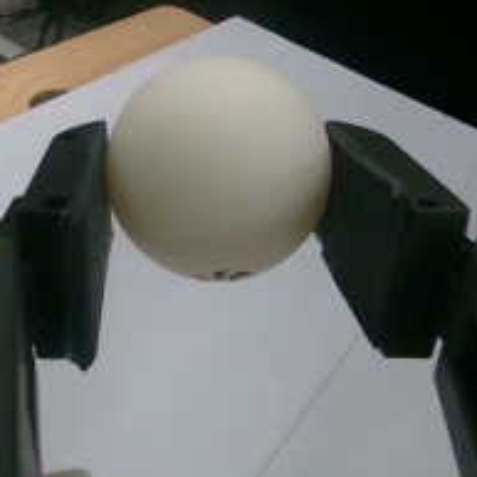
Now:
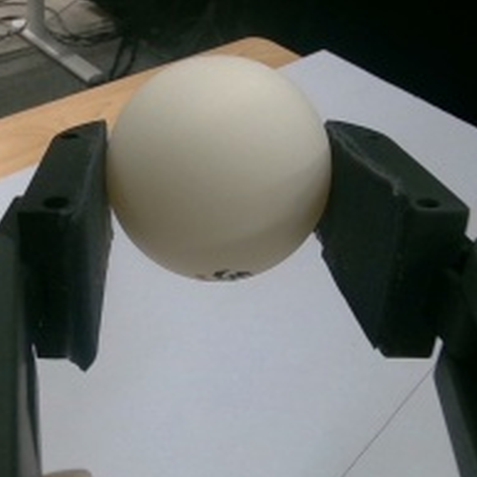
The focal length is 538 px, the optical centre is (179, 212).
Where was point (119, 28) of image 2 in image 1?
[42, 3]
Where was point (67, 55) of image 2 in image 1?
out of view
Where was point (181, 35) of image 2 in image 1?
[105, 7]
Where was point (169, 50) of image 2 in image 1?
[95, 23]
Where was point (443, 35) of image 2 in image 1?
out of view
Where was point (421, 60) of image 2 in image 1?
[346, 21]
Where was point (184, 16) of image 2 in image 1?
out of view
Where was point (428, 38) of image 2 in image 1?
out of view
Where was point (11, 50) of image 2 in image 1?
out of view
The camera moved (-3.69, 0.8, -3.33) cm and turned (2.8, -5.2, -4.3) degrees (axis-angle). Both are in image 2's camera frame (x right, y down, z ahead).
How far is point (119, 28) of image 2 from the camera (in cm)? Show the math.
Same point in image 1: (42, 3)
Lens distortion: small
Without the rotation = (42, 3) rotated by (-2.8, 5.2, 4.3) degrees = (109, 29)
Parallax in x = 109 - 119 = -10 px
Pixels from centre = 109 - 179 = -70 px
Depth = (focal length * move right - pixels from centre * move ahead) / parallax = (538 * (-3.69) - (-70) * (-3.33)) / (-10) = (-1985.22 - 233.1) / (-10) = -2218.32 / (-10) = 221.8 cm
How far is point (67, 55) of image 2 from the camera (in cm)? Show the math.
Same point in image 1: out of view, so can't triangulate
Estimated depth: about 199.2 cm
